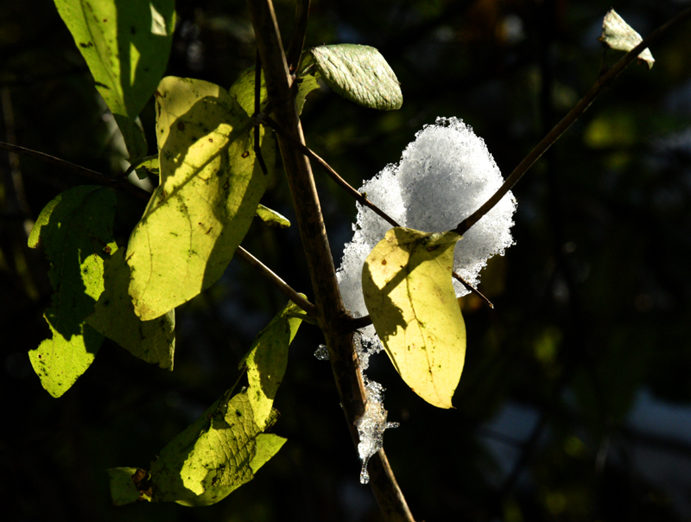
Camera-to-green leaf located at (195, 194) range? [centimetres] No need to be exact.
roughly 14 cm
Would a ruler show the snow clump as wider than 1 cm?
yes
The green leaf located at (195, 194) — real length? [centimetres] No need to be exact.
roughly 4 cm
